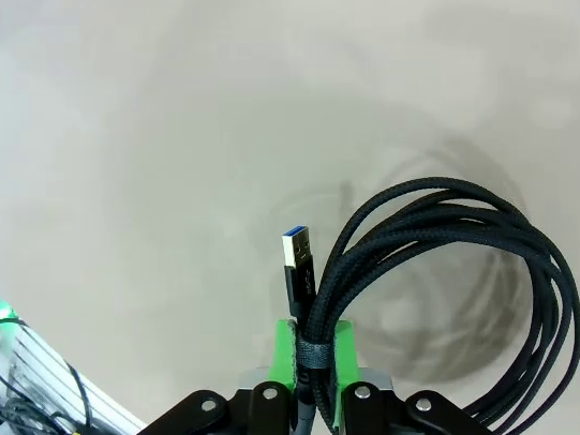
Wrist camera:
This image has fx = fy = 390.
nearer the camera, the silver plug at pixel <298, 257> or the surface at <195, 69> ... The silver plug at pixel <298, 257>.
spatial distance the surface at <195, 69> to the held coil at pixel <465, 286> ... 6.6 inches.
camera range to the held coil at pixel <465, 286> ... 6.8 inches.
